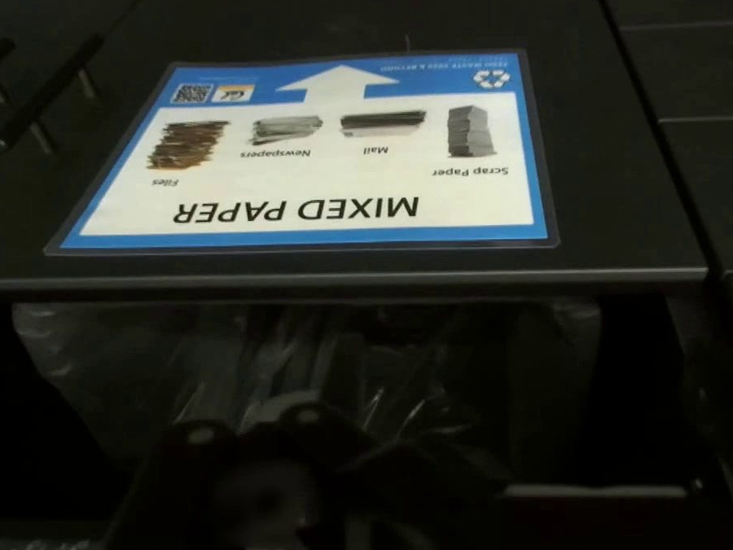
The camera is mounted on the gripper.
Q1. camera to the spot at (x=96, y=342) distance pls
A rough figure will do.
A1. Around 17 inches

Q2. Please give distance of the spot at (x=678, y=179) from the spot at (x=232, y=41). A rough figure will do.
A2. Around 15 inches

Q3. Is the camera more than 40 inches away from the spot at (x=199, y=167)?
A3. Nope

